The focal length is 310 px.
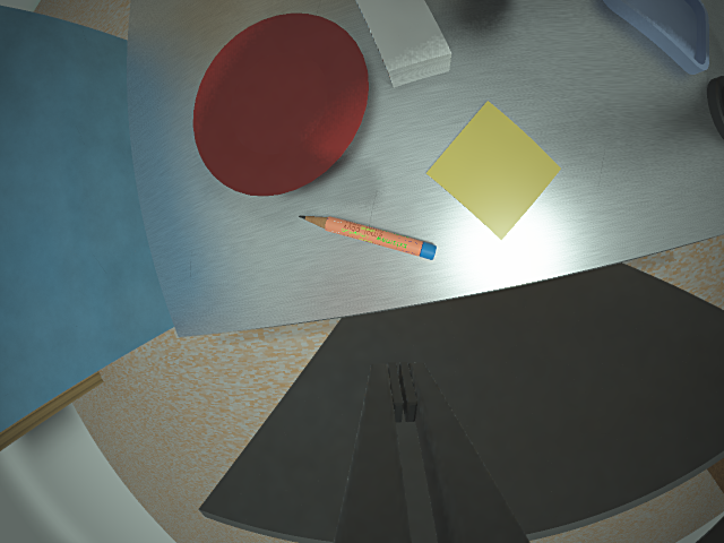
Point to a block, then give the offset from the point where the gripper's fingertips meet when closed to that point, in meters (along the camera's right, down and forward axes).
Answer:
[406,39], offset (0.027, -0.219, 0.118)

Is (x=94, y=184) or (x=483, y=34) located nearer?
(x=483, y=34)

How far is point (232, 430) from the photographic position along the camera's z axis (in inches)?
62.66

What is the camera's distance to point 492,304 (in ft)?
2.742

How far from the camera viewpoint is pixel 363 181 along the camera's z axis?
0.276 metres

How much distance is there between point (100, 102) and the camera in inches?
14.01

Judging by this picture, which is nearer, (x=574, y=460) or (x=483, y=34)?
(x=483, y=34)

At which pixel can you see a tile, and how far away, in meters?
[494, 170], 0.246 meters

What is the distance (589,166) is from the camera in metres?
0.224

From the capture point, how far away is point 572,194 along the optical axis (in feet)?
0.771

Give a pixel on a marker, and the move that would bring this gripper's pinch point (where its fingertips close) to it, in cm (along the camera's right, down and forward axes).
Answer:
[375,235], offset (0.2, -5.9, 19.0)

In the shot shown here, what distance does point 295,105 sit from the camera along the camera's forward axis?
267mm

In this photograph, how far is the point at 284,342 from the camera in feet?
4.370

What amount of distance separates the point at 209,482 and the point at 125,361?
118.6 cm

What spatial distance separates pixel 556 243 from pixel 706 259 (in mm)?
1571

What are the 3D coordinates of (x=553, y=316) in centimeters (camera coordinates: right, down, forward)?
(47.3, 11.0, 64.9)

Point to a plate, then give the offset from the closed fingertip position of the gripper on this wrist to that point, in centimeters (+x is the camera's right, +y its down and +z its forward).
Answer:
(279, 104), offset (-9.2, -19.6, 18.8)

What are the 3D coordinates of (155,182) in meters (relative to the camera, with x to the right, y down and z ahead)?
(-0.272, -0.117, 0.328)

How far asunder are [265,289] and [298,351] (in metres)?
1.074

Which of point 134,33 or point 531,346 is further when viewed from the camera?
point 531,346

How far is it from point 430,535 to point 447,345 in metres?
0.472
